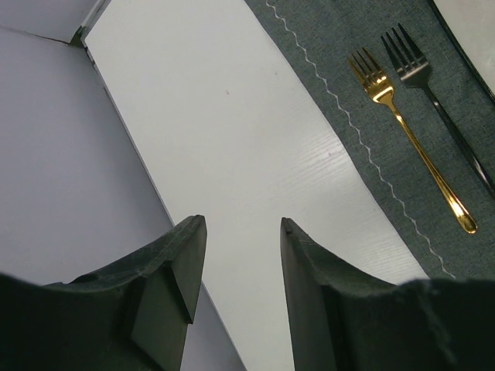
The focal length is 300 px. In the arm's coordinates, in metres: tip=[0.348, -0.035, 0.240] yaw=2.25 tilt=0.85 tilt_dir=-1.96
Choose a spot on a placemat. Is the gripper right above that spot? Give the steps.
Placemat: at (317, 32)
Where the gripper would land: (346, 173)
Gap right in the picture ~ -0.037 m
Gap up in the picture ~ 0.153 m
Picture right, in the arm's axes = (cos(yaw), sin(yaw)) = (cos(2.25), sin(2.25)) = (-0.628, 0.778)
Picture up, in the arm's axes = (-sin(yaw), cos(yaw)) = (-0.778, -0.628)
Move = gap right * picture right + gap up * picture up = -0.037 * (-0.628, 0.778) + 0.153 * (-0.778, -0.628) = (-0.096, -0.125) m
Target = tip + move = (0.348, -0.035) + (-0.096, -0.125) = (0.252, -0.160) m
Length of the move = sqrt((-0.096)**2 + (-0.125)**2) = 0.158 m
Lined up (within 0.02 m)? 0.158 >= 0.02, so no
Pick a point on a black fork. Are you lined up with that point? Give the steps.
Black fork: at (411, 65)
Where the gripper would land: (346, 173)
Gap right in the picture ~ 0.058 m
Gap up in the picture ~ 0.110 m
Picture right, in the arm's axes = (cos(yaw), sin(yaw)) = (cos(2.25), sin(2.25)) = (-0.628, 0.778)
Picture up, in the arm's axes = (-sin(yaw), cos(yaw)) = (-0.778, -0.628)
Move = gap right * picture right + gap up * picture up = 0.058 * (-0.628, 0.778) + 0.110 * (-0.778, -0.628) = (-0.122, -0.024) m
Target = tip + move = (0.348, -0.035) + (-0.122, -0.024) = (0.226, -0.059) m
Length of the move = sqrt((-0.122)**2 + (-0.024)**2) = 0.124 m
Lined up (within 0.02 m)? 0.124 >= 0.02, so no
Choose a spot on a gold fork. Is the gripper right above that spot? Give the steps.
Gold fork: at (377, 84)
Where the gripper would land: (346, 173)
Gap right in the picture ~ 0.028 m
Gap up in the picture ~ 0.095 m
Picture right, in the arm's axes = (cos(yaw), sin(yaw)) = (cos(2.25), sin(2.25)) = (-0.628, 0.778)
Picture up, in the arm's axes = (-sin(yaw), cos(yaw)) = (-0.778, -0.628)
Move = gap right * picture right + gap up * picture up = 0.028 * (-0.628, 0.778) + 0.095 * (-0.778, -0.628) = (-0.091, -0.038) m
Target = tip + move = (0.348, -0.035) + (-0.091, -0.038) = (0.257, -0.073) m
Length of the move = sqrt((-0.091)**2 + (-0.038)**2) = 0.099 m
Lined up (within 0.02 m)? 0.099 >= 0.02, so no
